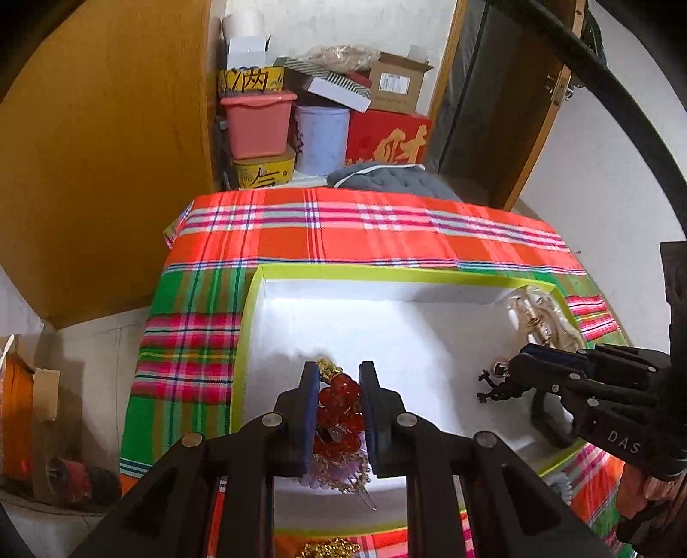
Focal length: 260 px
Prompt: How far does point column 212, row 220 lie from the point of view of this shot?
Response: Approx. 0.235m.

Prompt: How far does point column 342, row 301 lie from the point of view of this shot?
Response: Approx. 0.189m.

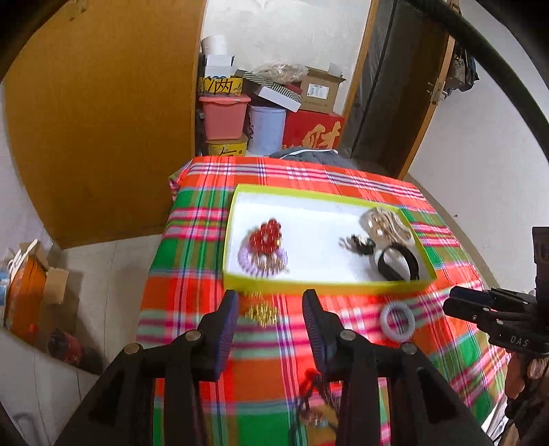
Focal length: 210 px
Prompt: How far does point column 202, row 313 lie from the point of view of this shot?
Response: Approx. 0.187m.

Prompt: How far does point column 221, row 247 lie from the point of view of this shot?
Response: Approx. 0.245m.

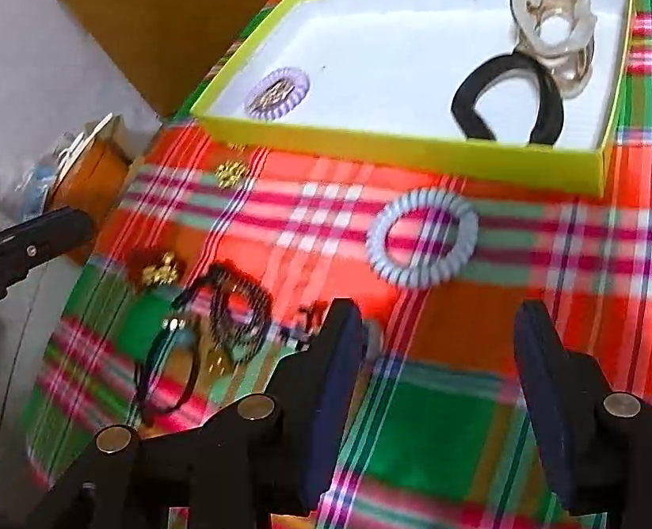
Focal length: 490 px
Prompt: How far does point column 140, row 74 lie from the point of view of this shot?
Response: Approx. 1.164m.

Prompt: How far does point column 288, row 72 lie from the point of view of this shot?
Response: Approx. 0.347m.

